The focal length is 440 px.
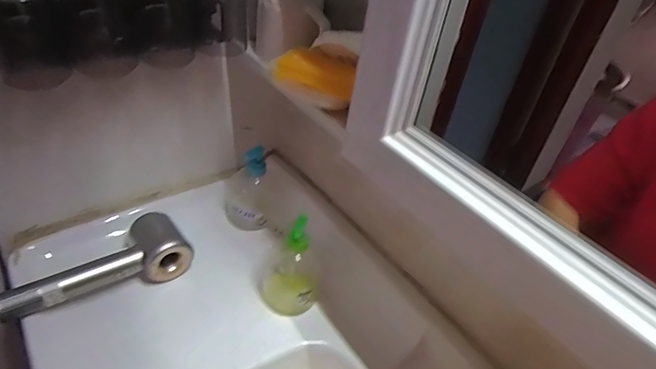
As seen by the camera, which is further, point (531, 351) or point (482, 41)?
point (482, 41)

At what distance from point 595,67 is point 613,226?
1.37 meters

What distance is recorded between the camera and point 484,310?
622 millimetres

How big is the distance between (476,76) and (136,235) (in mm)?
1203

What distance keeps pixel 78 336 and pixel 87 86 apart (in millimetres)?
350

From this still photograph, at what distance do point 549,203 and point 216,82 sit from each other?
22.06 inches

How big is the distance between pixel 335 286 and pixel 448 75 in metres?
0.65

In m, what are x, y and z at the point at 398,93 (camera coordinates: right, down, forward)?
(0.061, -0.080, 0.387)

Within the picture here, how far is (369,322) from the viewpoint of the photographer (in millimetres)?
666

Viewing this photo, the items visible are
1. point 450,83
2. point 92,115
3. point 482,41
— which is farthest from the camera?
point 482,41

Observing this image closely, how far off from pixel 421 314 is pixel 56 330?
0.51m

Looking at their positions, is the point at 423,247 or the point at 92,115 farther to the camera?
the point at 423,247

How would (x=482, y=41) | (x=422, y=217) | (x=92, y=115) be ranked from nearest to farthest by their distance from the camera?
(x=92, y=115), (x=422, y=217), (x=482, y=41)

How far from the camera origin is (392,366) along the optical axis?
627 mm

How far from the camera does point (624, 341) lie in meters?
0.57

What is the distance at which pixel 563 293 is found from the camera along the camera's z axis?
0.60 m

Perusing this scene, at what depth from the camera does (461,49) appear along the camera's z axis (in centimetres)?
105.7

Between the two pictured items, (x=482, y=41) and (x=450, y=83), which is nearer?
(x=450, y=83)

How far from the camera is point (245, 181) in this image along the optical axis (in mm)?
766

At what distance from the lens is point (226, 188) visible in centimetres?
80.3

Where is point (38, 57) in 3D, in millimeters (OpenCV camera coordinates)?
(-341, -150, 504)

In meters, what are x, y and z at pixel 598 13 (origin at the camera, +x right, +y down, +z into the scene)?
(0.909, -0.577, 1.503)

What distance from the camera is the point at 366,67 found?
41.2 cm
